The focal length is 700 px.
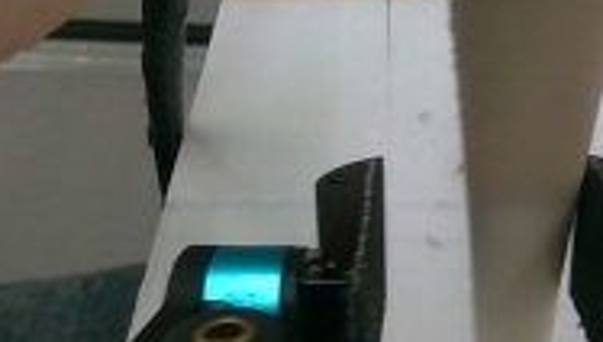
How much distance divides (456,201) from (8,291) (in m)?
0.283

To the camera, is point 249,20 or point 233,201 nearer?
point 233,201

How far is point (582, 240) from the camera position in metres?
0.108

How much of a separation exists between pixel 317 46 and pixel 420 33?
0.247ft

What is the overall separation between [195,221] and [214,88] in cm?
11.0

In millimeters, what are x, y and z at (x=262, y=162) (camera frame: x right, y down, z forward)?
(-21, -5, 416)

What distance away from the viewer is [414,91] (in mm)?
455

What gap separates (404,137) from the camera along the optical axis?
1.398 ft

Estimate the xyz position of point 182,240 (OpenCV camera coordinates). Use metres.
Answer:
(-0.060, 0.037, 0.380)

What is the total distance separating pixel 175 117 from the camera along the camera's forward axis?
1.379ft

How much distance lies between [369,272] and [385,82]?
38.9 centimetres

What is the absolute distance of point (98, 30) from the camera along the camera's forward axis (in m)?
1.595

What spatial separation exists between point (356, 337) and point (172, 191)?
335 millimetres

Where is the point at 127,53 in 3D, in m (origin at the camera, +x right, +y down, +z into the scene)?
(-0.354, -0.245, 1.540)

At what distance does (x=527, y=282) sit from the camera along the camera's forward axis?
0.110m

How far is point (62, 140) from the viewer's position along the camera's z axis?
136.7 centimetres

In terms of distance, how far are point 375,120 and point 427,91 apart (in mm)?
45

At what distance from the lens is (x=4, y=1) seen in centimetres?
25.2

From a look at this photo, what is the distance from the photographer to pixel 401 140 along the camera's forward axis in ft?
1.389
